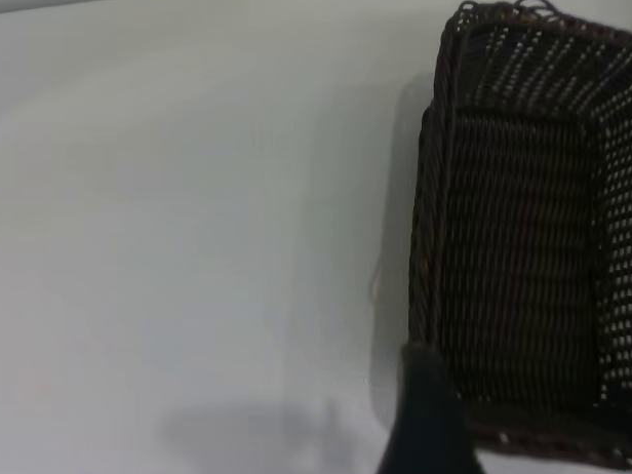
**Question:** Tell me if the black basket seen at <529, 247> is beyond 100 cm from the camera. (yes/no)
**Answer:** No

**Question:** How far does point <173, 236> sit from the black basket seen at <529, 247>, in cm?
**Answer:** 27.9 cm

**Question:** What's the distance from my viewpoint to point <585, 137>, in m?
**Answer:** 0.516 m

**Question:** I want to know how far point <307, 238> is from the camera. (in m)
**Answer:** 0.506 m

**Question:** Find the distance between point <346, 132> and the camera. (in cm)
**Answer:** 53.3 cm

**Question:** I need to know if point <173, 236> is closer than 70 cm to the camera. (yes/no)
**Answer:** Yes

